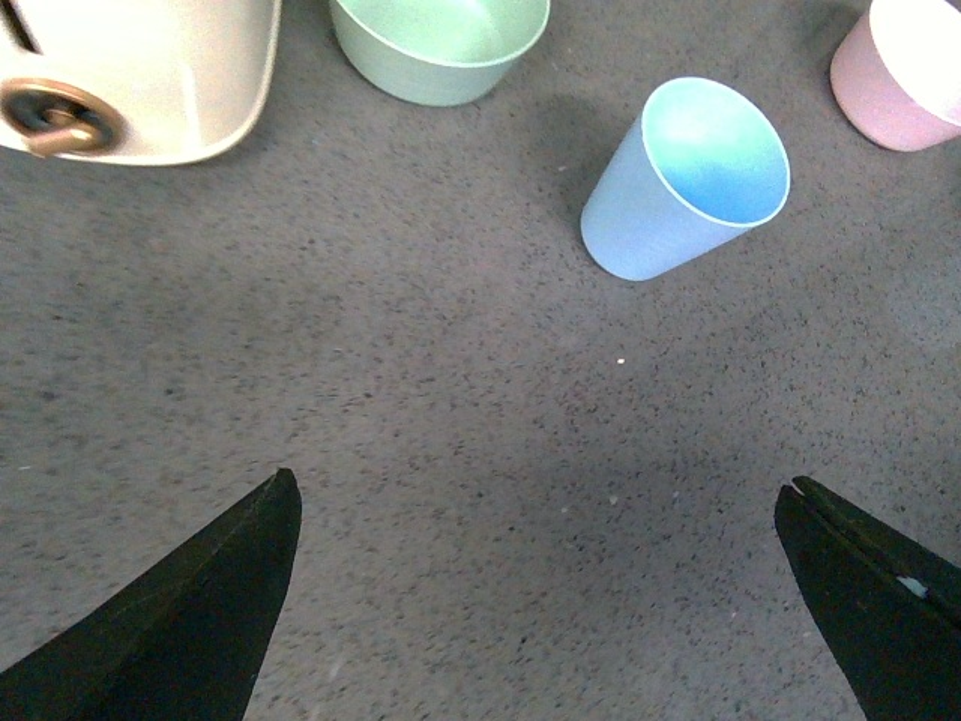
Suppose the image is cut in two down the middle and only the right piece is saved. Is the toaster at [108, 81] in the saved piece?
Answer: No.
Which border of the image, right or left, is nearer to the toaster at [108, 81]?
Answer: Left.
